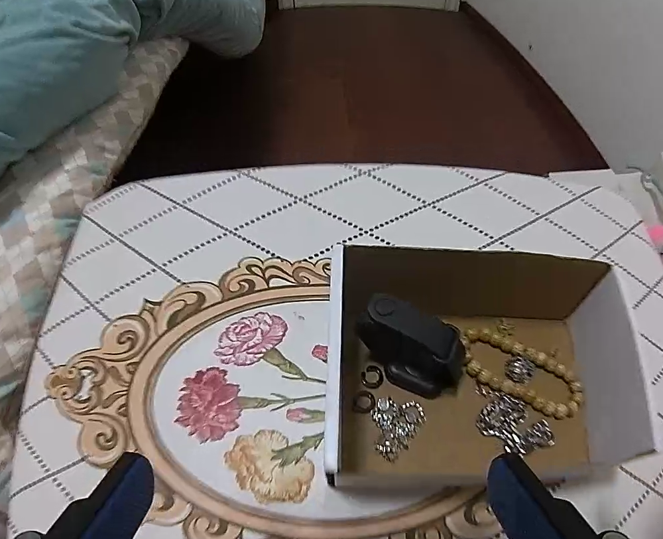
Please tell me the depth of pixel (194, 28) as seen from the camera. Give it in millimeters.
Approx. 666 millimeters
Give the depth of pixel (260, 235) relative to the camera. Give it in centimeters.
Approx. 31 centimeters
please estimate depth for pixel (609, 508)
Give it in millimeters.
Approx. 187 millimeters
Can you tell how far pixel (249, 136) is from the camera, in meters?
Approx. 1.11 meters
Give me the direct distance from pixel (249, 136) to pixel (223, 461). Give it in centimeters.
Approx. 104 centimeters
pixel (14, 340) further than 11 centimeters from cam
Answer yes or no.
Yes
